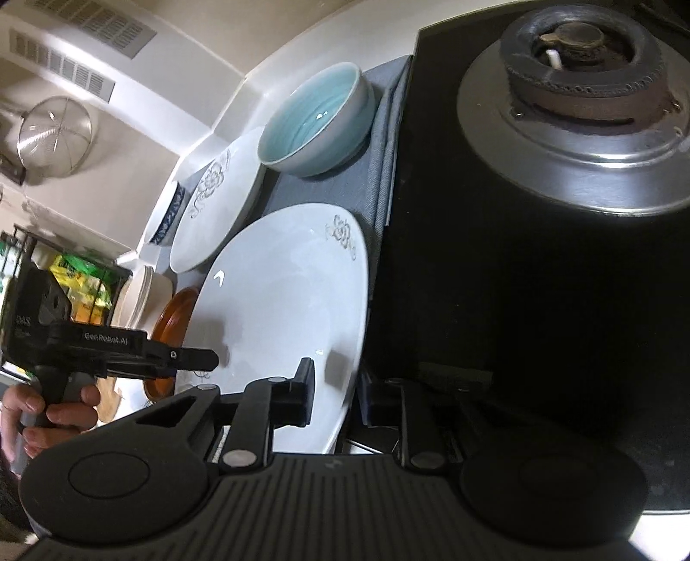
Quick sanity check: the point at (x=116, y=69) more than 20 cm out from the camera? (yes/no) yes
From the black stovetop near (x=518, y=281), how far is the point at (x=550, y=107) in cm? 10.4 cm
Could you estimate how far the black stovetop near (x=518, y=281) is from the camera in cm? 14.0 cm
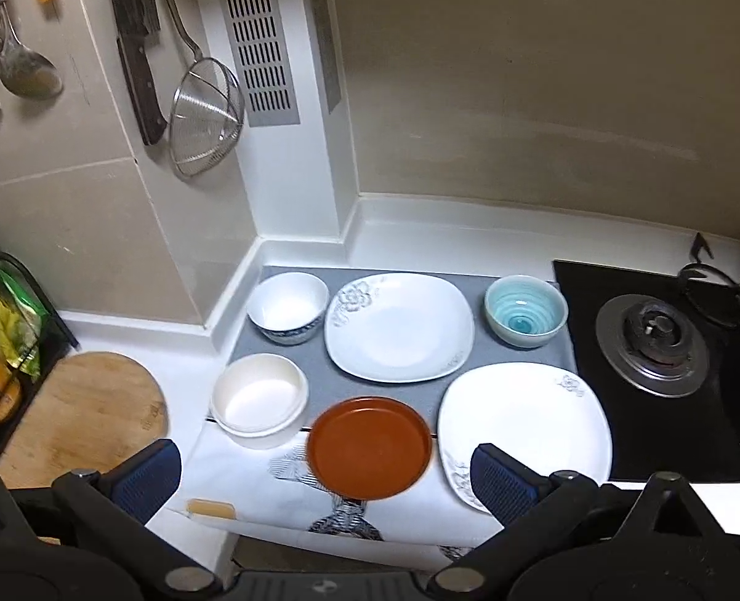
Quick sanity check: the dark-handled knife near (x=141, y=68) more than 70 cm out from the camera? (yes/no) no
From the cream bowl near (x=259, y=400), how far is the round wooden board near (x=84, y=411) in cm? 28.6 cm
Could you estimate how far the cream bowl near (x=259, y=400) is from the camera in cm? 59.6 cm
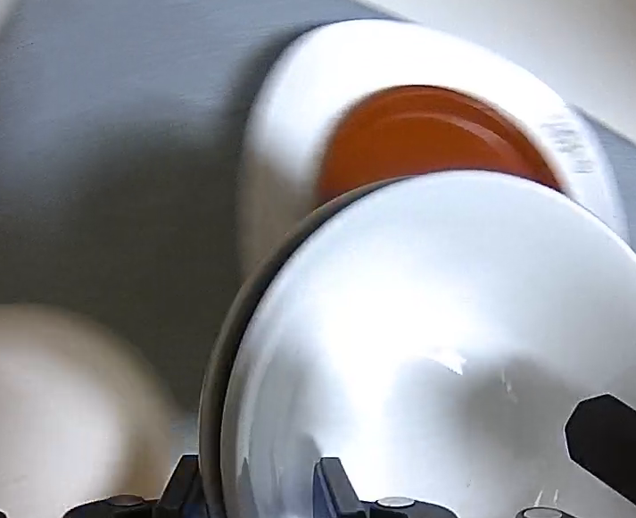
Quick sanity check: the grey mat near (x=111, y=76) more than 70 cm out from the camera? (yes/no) no
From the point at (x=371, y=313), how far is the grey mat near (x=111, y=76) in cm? 20.5 cm
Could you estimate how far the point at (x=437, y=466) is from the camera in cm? 18.1 cm
